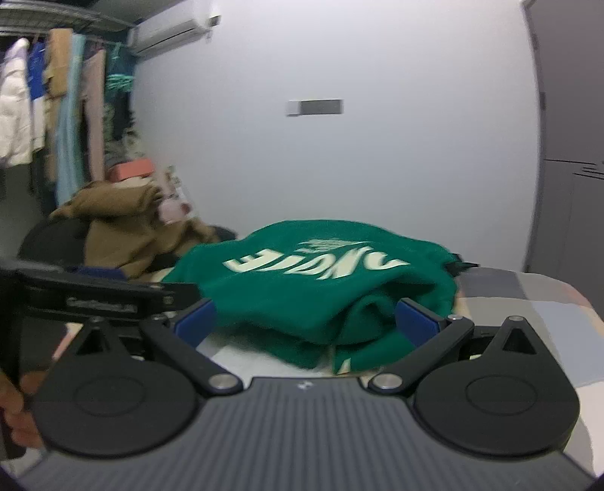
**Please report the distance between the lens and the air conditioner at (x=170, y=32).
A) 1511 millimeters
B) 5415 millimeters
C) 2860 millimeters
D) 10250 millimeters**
A) 1511 millimeters

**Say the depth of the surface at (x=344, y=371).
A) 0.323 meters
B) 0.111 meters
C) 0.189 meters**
A) 0.323 meters

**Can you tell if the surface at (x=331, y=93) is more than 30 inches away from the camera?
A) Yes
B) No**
A) Yes

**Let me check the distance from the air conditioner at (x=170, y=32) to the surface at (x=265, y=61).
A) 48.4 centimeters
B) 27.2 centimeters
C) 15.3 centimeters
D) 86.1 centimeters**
D) 86.1 centimeters

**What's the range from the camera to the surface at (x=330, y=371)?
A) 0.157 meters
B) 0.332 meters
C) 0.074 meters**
B) 0.332 meters

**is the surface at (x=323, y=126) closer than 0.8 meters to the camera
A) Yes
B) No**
B) No

